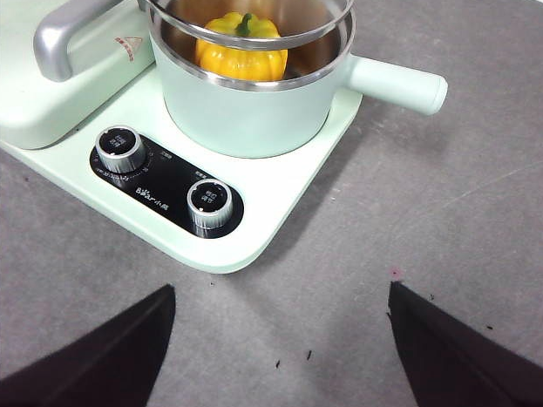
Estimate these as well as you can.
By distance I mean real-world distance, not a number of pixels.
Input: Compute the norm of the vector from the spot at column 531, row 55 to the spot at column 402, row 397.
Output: around 50 centimeters
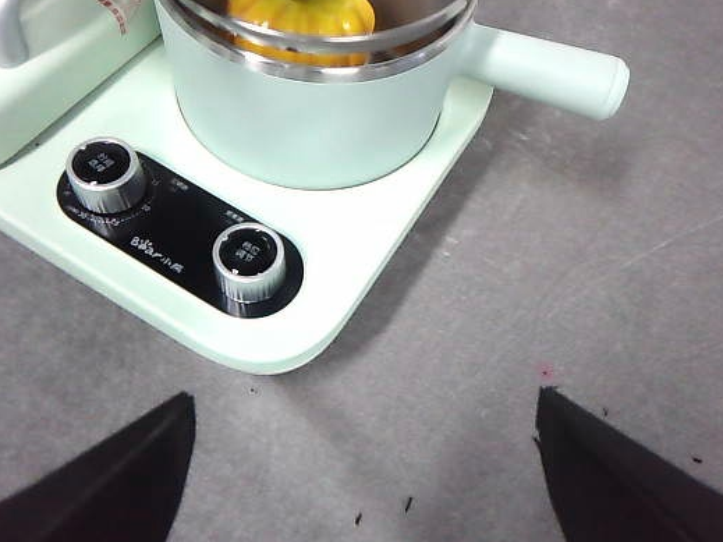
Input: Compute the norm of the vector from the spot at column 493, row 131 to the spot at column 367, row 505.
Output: around 27 centimeters
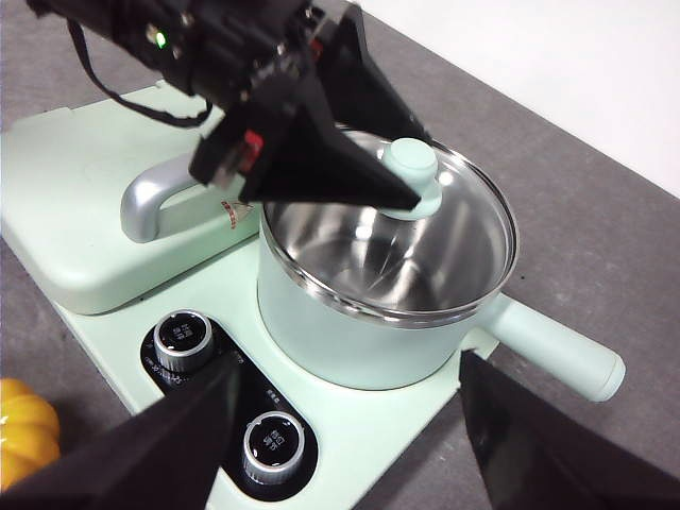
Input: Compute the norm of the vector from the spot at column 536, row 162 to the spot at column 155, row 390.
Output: around 53 centimeters
